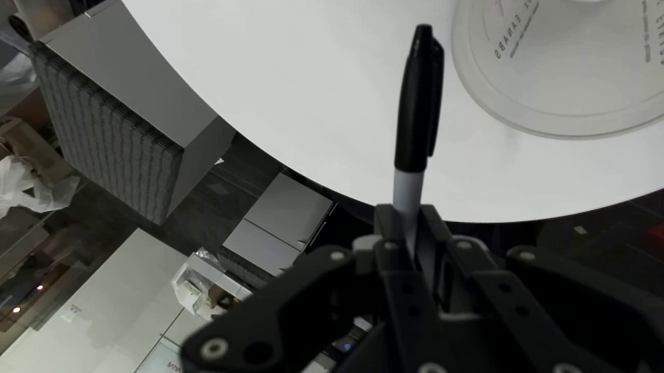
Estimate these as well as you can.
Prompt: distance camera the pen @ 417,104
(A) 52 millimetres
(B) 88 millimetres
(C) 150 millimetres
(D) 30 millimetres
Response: C

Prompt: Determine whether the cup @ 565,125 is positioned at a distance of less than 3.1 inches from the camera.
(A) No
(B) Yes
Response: A

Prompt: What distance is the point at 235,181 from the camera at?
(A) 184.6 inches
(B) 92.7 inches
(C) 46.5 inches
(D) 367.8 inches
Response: B

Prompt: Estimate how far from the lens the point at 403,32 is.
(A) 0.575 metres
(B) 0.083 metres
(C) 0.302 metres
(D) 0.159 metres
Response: C

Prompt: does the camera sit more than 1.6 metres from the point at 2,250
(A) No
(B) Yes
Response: B

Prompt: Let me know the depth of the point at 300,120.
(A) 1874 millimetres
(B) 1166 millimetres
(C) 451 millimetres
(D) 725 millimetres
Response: C

